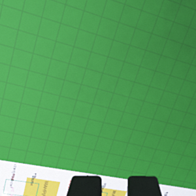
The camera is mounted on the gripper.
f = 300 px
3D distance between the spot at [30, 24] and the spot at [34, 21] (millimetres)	3
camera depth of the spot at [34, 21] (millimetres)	188
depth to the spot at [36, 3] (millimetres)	184
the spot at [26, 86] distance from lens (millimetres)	201
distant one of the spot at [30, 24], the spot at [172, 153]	spot at [172, 153]
